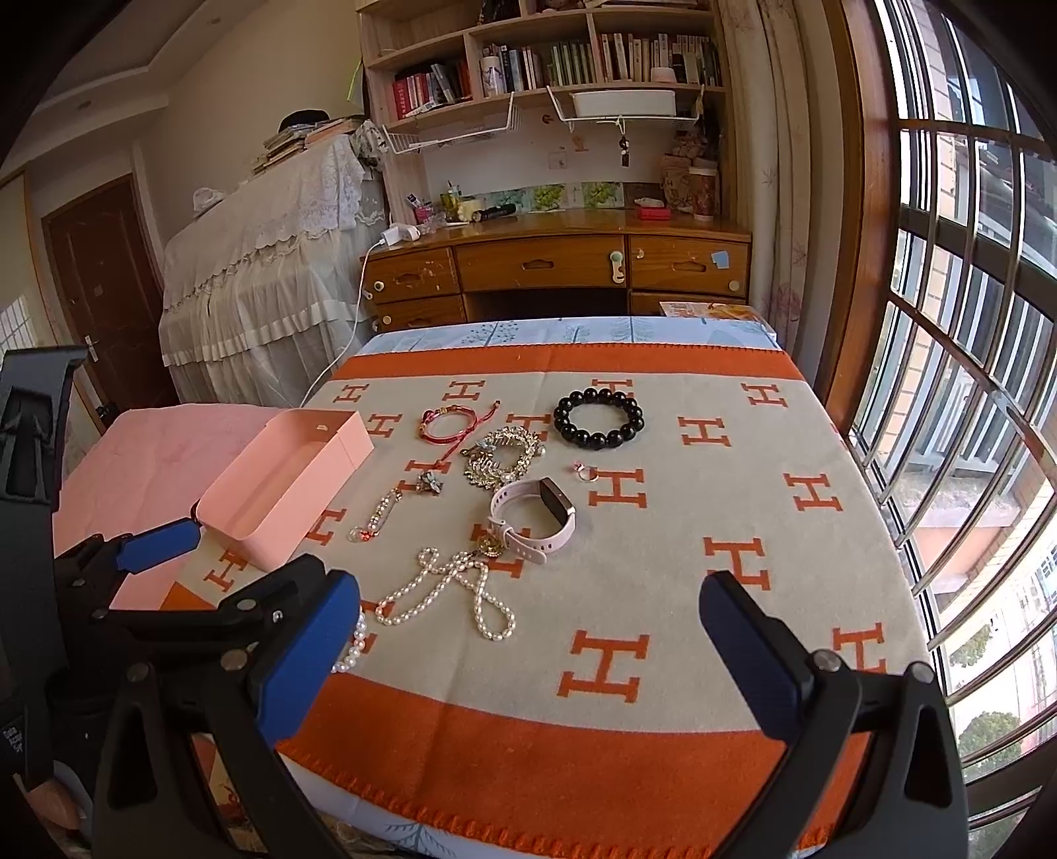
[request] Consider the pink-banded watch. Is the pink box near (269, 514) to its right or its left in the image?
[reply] left
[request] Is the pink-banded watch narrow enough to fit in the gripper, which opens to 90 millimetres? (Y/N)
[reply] Y.
